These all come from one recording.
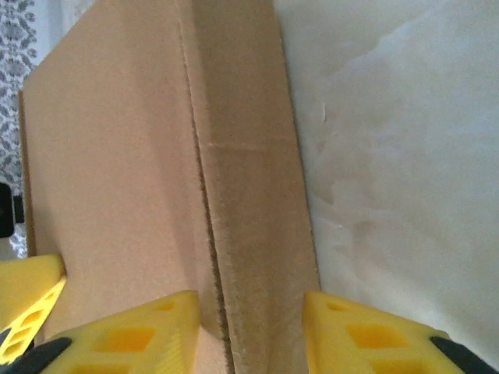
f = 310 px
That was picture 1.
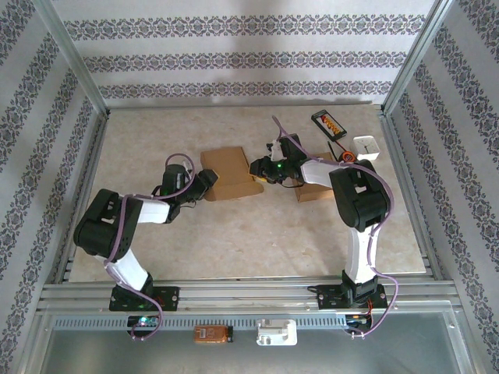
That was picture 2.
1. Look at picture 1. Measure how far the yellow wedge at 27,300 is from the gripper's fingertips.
123 millimetres.
